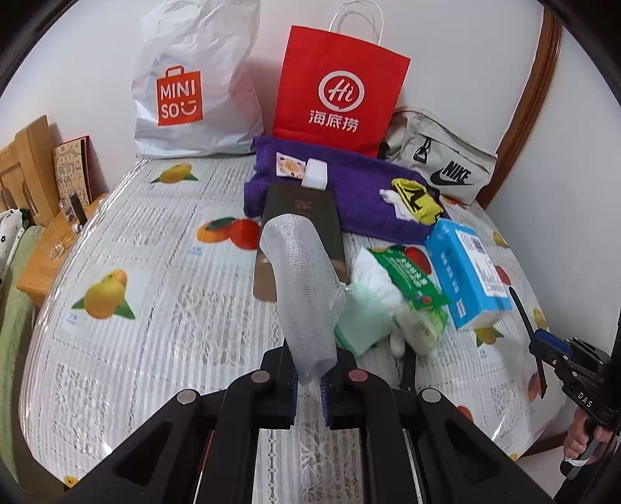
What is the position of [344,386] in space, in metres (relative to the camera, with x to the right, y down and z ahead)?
(0.013, 0.040, 0.074)

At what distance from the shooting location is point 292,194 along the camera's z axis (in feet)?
0.821

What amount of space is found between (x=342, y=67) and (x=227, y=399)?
1.566 ft

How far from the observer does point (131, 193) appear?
290 mm

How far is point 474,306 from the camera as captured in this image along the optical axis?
23.4 cm

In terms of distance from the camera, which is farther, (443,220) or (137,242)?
(443,220)

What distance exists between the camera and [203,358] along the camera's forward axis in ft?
0.601

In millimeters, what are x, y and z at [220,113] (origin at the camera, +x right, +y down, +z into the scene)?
(-138, -249, 304)

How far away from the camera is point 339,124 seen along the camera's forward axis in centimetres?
40.1

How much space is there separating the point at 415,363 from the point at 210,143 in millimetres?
440

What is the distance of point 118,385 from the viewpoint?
142 millimetres

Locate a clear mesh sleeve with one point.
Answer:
(301, 287)

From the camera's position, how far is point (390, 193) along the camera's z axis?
1.286 ft

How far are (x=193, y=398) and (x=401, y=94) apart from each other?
66.6 cm

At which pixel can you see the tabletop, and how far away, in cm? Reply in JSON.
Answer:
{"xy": [155, 240], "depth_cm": 24.7}

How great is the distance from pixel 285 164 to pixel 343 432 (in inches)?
15.22

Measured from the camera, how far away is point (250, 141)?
390mm

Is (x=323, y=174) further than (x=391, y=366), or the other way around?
(x=323, y=174)

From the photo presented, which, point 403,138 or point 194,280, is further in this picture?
point 403,138
